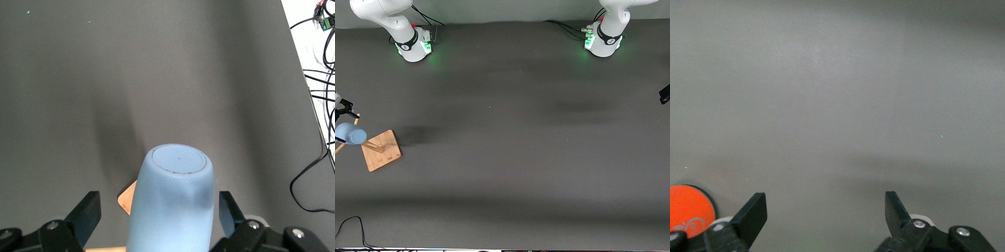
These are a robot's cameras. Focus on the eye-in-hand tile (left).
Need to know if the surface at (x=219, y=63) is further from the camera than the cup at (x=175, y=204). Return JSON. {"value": true}
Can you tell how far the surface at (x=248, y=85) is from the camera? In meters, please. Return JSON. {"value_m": 0.501}
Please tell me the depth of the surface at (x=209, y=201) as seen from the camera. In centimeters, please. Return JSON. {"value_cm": 15.4}
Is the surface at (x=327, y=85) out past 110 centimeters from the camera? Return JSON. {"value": false}
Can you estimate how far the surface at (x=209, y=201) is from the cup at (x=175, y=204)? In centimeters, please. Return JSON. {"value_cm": 3.1}
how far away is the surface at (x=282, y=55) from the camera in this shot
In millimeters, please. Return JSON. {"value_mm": 511}
